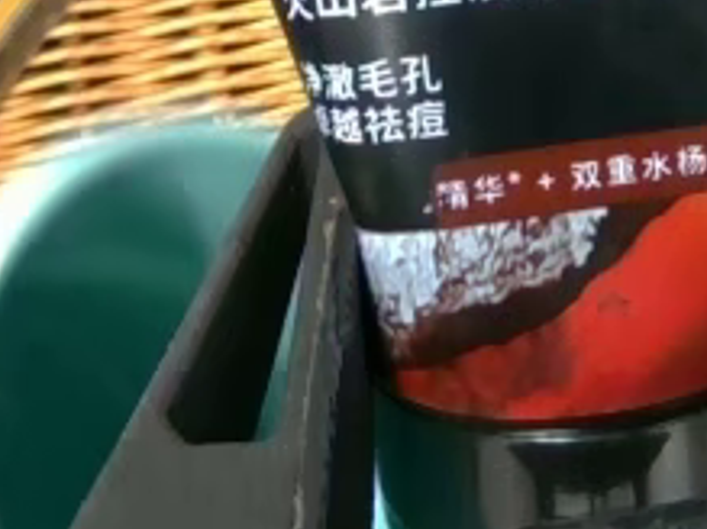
**Guess how far the surface at x=631, y=508 is from the lens. (Unit: m) Just the number.**
0.104

**Judge whether the surface at x=485, y=240 lies more than 0.04 meters away from the camera. (yes/no)**
Yes

**Give me the depth of the surface at x=595, y=375. (Unit: m) Just the number.**
0.099

**What's the distance to the surface at x=514, y=520 from the camera position, in m? Just the number.**
0.107

**How far is the surface at x=521, y=301 from where the picture was taken, in m? Just the number.**
0.096

